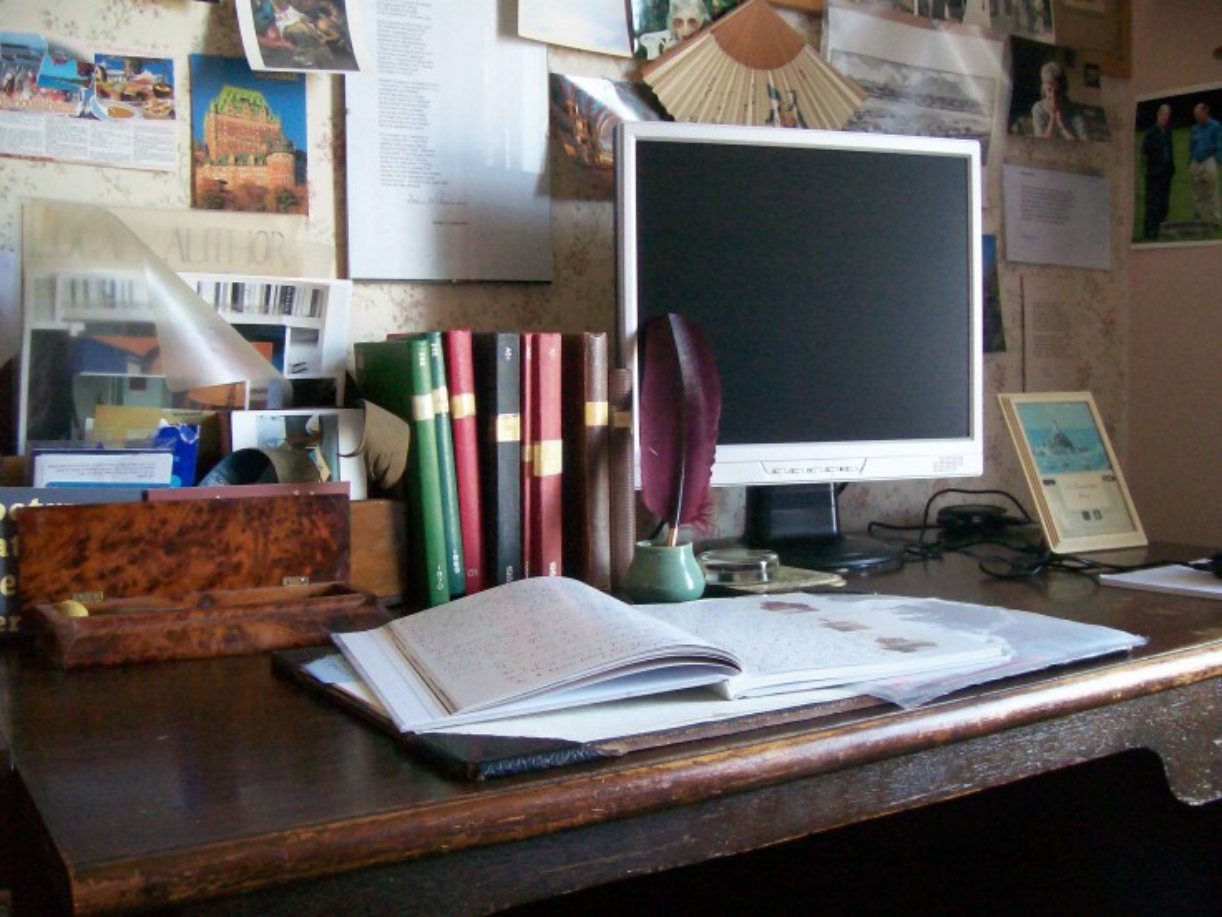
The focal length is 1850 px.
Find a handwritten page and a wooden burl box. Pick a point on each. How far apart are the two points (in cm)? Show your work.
Handwritten page: at (533, 640), depth ≈ 129.1 cm
Wooden burl box: at (188, 578), depth ≈ 149.1 cm
Difference across the image ≈ 28.9 cm
Depth difference = 149.1 − 129.1 = 20.0 cm
Total distance = √(difference across the image² + depth difference²) = √(28.9² + 20.0²) = 35.1 cm
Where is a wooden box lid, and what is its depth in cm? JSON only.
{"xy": [178, 549], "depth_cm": 148.8}
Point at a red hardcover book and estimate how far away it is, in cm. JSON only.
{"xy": [465, 451], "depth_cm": 165.2}
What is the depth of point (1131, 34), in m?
2.43
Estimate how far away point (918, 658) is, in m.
1.31
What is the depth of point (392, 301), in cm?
182.4
